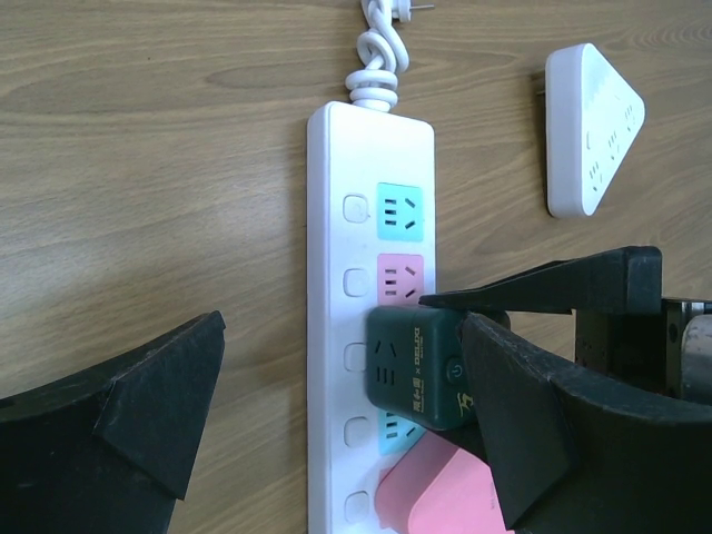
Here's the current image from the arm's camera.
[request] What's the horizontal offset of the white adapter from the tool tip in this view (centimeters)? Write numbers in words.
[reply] Nineteen centimetres to the right.
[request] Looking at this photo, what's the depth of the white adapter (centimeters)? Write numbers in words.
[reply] Thirty-four centimetres.
